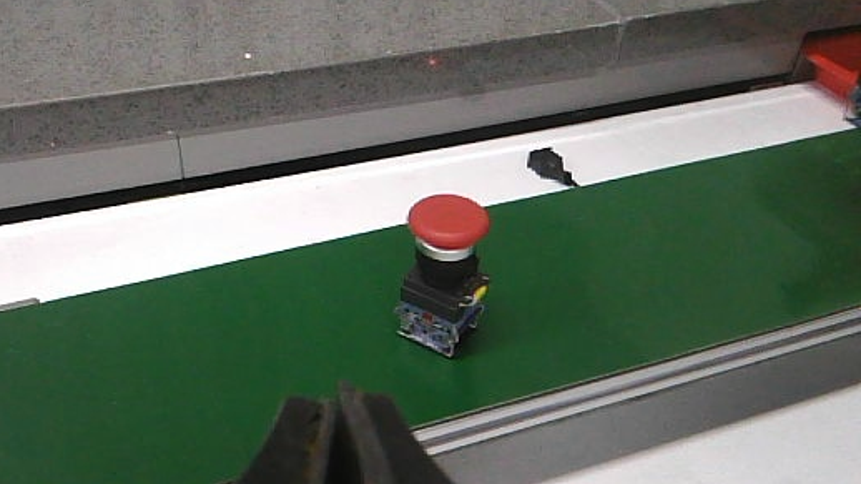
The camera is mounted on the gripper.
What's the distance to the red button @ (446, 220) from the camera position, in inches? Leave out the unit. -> 14.4
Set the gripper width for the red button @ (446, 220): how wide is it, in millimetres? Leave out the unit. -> 36
